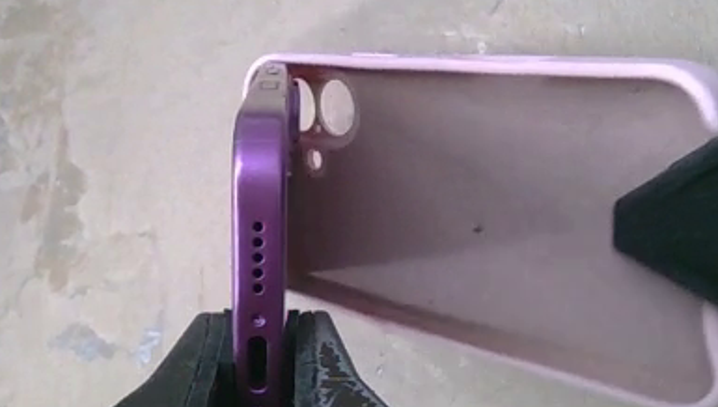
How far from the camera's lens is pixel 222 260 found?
311 mm

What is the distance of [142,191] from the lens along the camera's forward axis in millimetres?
333

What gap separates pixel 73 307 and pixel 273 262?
0.27 meters

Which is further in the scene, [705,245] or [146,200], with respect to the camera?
[146,200]

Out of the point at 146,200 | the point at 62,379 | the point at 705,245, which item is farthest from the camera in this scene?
the point at 62,379

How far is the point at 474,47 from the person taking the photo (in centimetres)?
26.1

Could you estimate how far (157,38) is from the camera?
330 mm

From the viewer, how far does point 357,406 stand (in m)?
0.10

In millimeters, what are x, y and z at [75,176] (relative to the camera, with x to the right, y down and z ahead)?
(-128, -12, 353)

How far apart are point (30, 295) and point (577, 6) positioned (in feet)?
0.89

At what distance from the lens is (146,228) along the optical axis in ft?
1.09

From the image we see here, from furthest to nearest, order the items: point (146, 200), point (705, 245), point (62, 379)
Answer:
point (62, 379) > point (146, 200) > point (705, 245)

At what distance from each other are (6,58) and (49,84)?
3.6 centimetres

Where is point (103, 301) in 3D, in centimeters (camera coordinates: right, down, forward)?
(-11.2, 4.3, 34.5)

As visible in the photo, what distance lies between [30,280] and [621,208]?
291 mm

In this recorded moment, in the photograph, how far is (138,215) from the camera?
0.33m

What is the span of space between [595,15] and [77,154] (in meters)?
0.23

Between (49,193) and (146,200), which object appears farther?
(49,193)

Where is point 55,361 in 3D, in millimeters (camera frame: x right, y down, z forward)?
(-140, 72, 360)

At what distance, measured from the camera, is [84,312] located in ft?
1.15

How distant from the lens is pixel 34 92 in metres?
0.37
